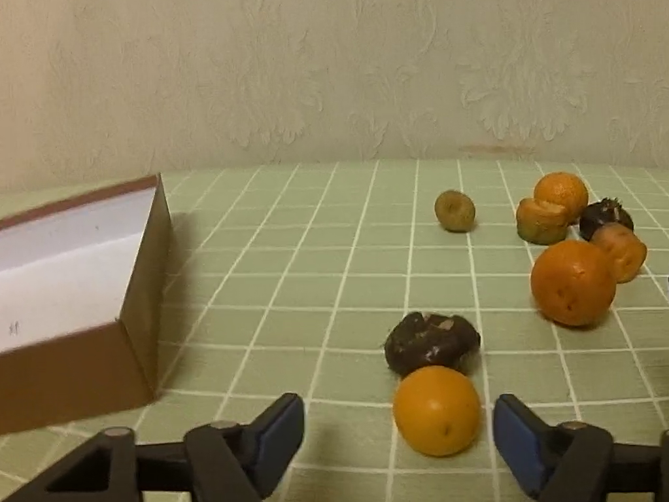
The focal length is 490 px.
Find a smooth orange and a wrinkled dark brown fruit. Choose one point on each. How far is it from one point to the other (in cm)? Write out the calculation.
Smooth orange: at (436, 404), depth ≈ 16.5 cm
Wrinkled dark brown fruit: at (425, 339), depth ≈ 20.0 cm
Offset across the image ≈ 1.9 cm
Depth offset = 20.0 - 16.5 = 3.5 cm
Straight-line distance = sqrt(offset across the image^2 + depth offset^2) = sqrt(1.9^2 + 3.5^2) = 4.0 cm
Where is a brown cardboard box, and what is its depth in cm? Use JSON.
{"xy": [25, 321], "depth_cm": 25.1}
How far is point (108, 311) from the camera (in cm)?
26.1
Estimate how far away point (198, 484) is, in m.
0.074
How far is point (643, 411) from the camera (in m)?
0.187
